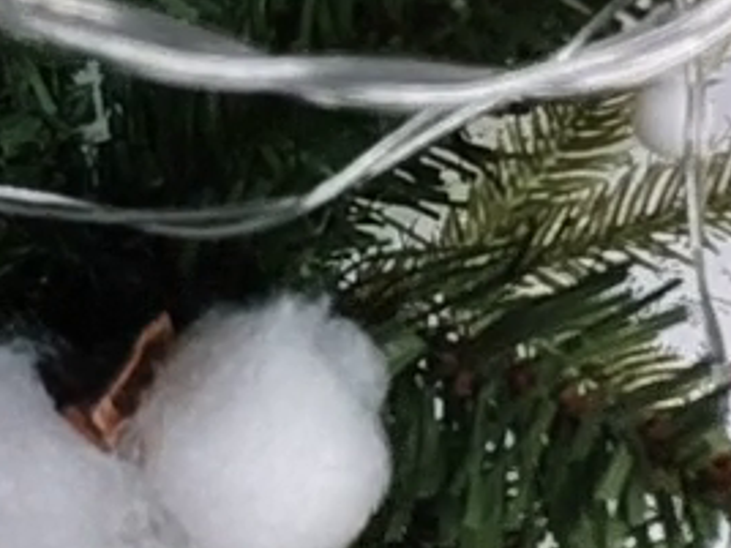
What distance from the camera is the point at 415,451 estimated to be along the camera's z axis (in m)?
0.103

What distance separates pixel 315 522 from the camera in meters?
0.085

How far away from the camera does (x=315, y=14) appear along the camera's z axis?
104 millimetres

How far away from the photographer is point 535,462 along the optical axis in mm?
97

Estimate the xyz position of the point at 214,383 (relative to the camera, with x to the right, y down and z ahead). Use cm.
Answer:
(-1.4, 1.0, 8.5)

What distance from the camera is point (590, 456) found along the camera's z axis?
9.4cm

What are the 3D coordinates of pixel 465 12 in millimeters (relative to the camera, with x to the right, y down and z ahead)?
(12, -29, 102)

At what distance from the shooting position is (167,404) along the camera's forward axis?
0.280 feet

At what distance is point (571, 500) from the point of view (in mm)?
95

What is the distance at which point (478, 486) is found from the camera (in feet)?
0.319

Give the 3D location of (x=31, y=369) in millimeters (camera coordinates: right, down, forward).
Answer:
(-31, 10, 84)

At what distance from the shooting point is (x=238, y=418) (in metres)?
0.084

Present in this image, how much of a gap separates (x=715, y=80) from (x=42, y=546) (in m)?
0.568
